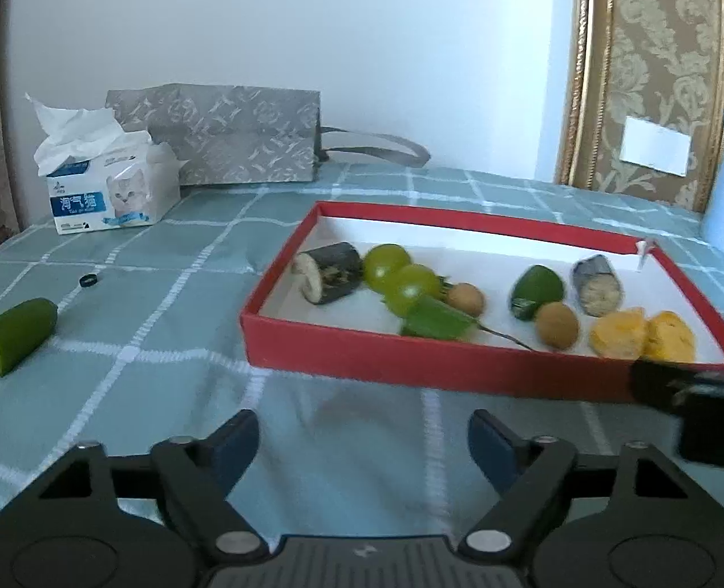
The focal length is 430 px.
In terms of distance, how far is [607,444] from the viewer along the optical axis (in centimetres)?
18.3

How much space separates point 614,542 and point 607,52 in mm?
817

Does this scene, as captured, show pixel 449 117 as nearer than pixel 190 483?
No

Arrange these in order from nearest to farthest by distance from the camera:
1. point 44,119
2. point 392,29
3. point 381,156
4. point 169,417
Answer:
point 169,417, point 44,119, point 381,156, point 392,29

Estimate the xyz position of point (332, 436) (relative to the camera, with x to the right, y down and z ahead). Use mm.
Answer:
(-13, 65, 188)

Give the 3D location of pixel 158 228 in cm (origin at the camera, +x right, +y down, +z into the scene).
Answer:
(-20.7, -6.9, 39.7)

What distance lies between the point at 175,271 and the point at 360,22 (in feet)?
2.032

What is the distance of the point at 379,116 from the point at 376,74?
0.267ft

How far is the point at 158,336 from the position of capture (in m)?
0.246

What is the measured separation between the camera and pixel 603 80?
1.998 ft

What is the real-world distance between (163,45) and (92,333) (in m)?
0.727

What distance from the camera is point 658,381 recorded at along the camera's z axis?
0.418ft

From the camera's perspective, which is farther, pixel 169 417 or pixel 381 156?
pixel 381 156

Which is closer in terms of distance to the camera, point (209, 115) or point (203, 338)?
point (203, 338)

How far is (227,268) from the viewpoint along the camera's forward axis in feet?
1.063

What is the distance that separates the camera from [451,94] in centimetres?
73.6

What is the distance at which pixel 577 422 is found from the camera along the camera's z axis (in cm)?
19.8

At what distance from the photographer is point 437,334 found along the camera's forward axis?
0.209m

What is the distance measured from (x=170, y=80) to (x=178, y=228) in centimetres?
53.0

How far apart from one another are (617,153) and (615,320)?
24.11 inches

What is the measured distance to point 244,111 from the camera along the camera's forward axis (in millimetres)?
481

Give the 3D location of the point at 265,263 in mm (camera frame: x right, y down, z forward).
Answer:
(-77, -24, 335)

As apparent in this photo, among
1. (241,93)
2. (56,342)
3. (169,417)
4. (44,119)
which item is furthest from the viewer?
(241,93)
